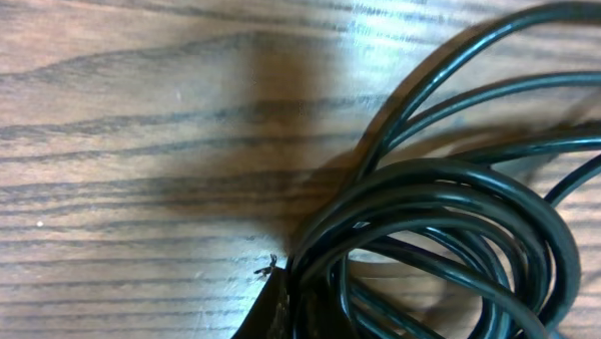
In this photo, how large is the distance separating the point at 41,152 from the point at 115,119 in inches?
1.01

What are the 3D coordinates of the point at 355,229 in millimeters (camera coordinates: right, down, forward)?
(16, 17, 93)

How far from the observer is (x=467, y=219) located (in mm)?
89

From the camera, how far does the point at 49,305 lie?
0.367ft

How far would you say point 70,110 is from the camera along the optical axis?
0.313 feet

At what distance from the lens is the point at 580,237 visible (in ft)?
0.352

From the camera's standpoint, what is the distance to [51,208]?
0.103m

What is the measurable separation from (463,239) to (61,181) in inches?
4.89

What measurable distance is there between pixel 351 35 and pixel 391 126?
1.10 inches

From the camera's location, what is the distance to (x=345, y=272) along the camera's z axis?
100mm

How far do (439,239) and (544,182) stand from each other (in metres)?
0.040

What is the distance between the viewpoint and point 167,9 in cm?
8.9

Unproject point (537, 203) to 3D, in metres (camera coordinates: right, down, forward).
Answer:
(0.063, 0.009, 0.085)

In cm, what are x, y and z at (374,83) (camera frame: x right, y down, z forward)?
(2.1, -2.5, 9.4)

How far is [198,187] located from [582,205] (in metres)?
0.124

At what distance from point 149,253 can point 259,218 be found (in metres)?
0.039

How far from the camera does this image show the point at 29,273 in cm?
10.9

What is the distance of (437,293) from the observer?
0.112 m
